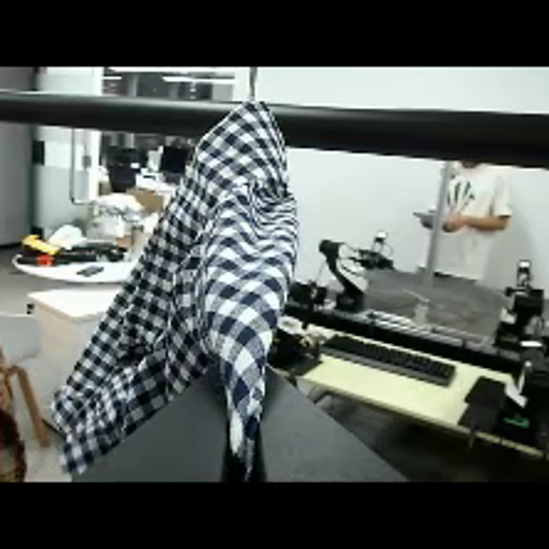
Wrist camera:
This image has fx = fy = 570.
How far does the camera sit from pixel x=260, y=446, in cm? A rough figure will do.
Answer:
12
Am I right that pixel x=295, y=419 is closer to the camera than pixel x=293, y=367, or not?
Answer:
yes
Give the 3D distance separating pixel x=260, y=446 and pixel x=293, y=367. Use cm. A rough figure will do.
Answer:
192
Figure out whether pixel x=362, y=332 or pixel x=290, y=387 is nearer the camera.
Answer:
pixel x=290, y=387
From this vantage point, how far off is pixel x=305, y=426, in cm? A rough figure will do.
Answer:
13
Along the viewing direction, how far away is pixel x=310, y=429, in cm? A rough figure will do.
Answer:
12
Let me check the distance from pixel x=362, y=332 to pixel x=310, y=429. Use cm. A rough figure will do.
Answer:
228
